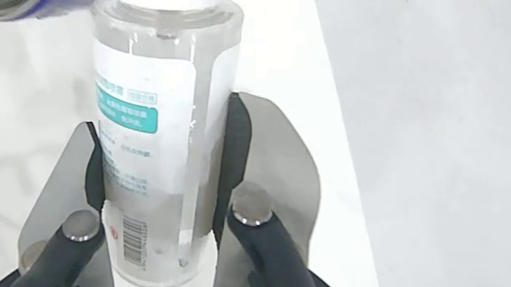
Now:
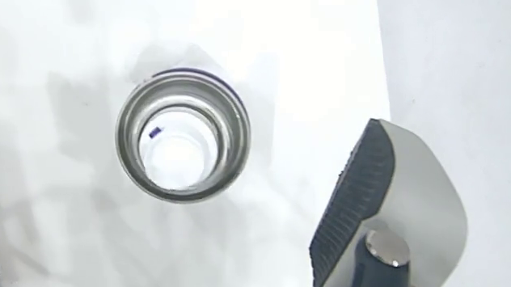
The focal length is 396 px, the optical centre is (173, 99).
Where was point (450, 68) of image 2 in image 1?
out of view
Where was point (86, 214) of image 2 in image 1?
[4, 111]
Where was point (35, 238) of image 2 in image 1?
out of view
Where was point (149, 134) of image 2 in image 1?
moved
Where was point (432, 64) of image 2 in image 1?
out of view
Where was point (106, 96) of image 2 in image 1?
out of view
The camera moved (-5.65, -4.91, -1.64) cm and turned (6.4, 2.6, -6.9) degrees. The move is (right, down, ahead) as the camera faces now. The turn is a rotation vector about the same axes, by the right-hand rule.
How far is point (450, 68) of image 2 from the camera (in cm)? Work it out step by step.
Match in image 1: out of view, so can't triangulate
Depth ≈ 67.8 cm
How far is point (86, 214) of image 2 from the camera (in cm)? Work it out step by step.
Match in image 1: (4, 111)
Lens distortion: small
With the camera's turn undone = (4, 111) rotated by (-6.4, -2.6, 6.9) degrees = (-22, 134)
Disparity in x = -22 - 86 = -108 px
Pixels from centre = -22 - 173 = -195 px
Depth = (focal length · move right - pixels from centre · move ahead) / disparity = (396 · (-5.65) - (-195) · (-1.64)) / (-108) = (-2237.4 - 319.8) / (-108) = -2557.2 / (-108) = 23.7 cm
